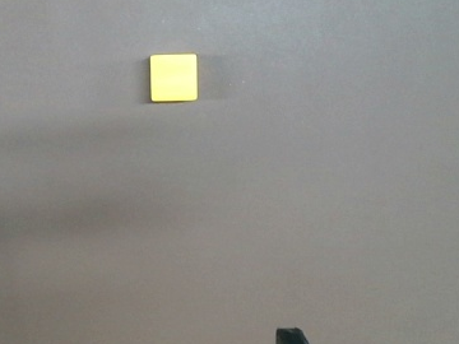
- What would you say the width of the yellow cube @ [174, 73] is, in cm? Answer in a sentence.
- The width of the yellow cube @ [174, 73] is 5.0 centimeters.
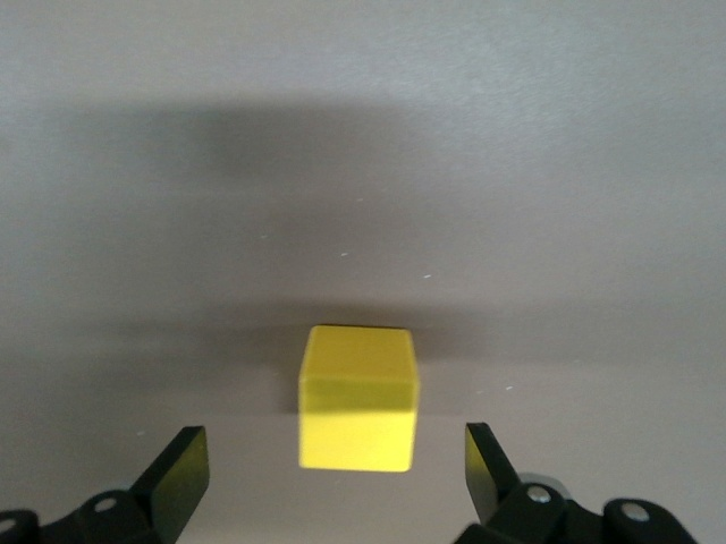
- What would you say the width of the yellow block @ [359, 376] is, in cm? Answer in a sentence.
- The width of the yellow block @ [359, 376] is 5.1 centimeters.
